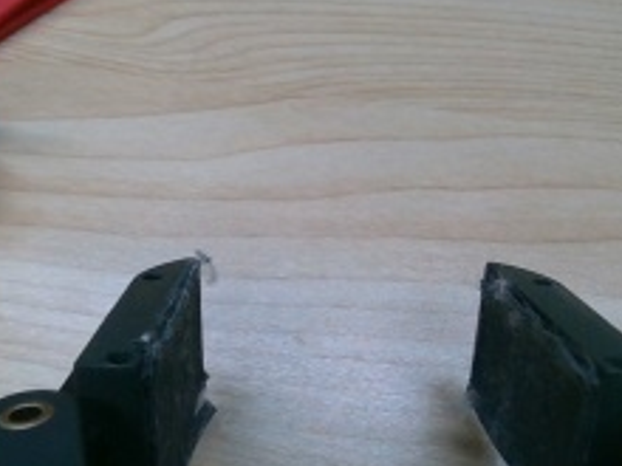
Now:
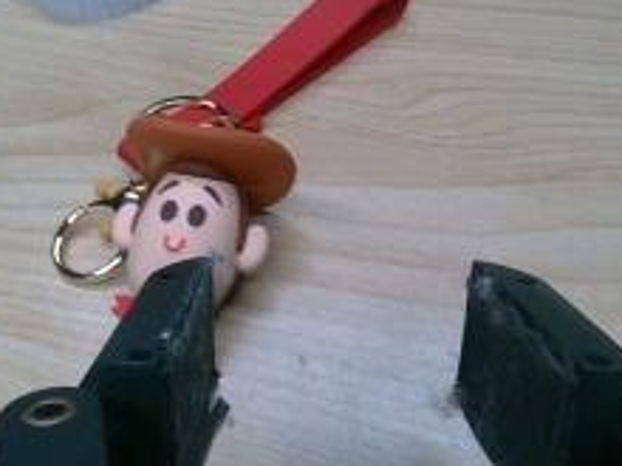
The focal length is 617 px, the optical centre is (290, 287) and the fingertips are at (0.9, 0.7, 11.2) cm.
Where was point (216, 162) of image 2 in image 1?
out of view
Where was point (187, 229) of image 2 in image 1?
out of view
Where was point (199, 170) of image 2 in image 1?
out of view
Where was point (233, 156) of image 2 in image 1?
out of view
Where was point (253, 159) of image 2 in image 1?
out of view
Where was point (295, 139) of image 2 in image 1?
[17, 74]
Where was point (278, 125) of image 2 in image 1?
[1, 60]
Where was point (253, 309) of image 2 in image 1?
out of view
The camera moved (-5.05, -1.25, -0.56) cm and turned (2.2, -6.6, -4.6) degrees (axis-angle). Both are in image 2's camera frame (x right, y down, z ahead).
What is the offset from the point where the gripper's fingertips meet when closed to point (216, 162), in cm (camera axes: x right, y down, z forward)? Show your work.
In image 1: out of view, so can't triangulate
Depth by eye ≈ 13.8 cm
Right of the camera = (x - centre x) × depth / focal length = (216 - 290) × 13.8 / 617 = -1.7 cm
Down from the camera = (y - centre y) × depth / focal length = (162 - 287) × 13.8 / 617 = -2.8 cm
From the fingertips = (right, down, depth) - fingertips = (-1.7, -2.8, 13.8) - (0.9, 0.7, 11.2) = (-2.6, -3.5, 2.6) cm
Between the fingers? no
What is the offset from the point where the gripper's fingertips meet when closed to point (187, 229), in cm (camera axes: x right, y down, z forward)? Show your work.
In image 1: out of view, so can't triangulate
Depth by eye ≈ 13.2 cm
Right of the camera = (x - centre x) × depth / focal length = (187 - 290) × 13.2 / 617 = -2.2 cm
Down from the camera = (y - centre y) × depth / focal length = (229 - 287) × 13.2 / 617 = -1.2 cm
From the fingertips = (right, down, depth) - fingertips = (-2.2, -1.2, 13.2) - (0.9, 0.7, 11.2) = (-3.1, -1.9, 2.0) cm
Between the fingers? no
